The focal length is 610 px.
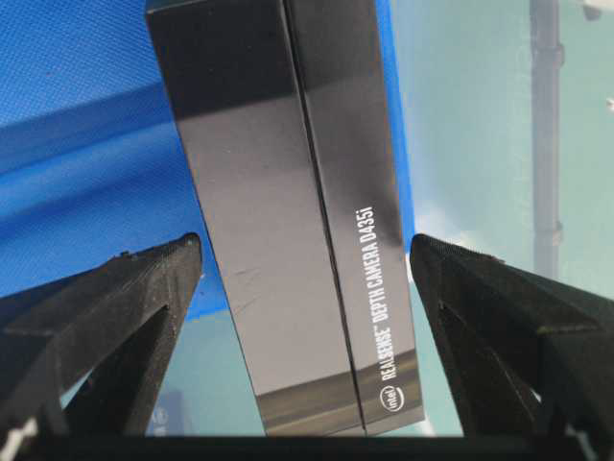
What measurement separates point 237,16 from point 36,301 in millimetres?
73

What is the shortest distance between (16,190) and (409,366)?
161mm

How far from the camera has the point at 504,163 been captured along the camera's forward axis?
27.6 centimetres

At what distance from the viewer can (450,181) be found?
0.271 metres

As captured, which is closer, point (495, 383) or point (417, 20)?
point (495, 383)

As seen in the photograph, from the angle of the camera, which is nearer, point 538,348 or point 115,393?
point 538,348

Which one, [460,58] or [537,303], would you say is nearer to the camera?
[537,303]

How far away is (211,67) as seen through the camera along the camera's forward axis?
0.140m

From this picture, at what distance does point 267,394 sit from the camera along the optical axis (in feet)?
0.609

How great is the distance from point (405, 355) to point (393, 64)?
4.30 inches

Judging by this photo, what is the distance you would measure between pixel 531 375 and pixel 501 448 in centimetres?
1.5

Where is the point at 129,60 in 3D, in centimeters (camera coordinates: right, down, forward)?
(-6.1, -6.1, 22.3)

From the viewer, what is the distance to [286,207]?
0.159m

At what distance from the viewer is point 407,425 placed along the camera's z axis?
20.4 cm

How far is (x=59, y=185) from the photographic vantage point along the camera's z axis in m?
0.239

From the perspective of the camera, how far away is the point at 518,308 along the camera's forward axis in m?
0.102

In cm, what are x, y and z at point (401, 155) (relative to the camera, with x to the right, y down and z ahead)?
(4.3, -2.9, 25.1)
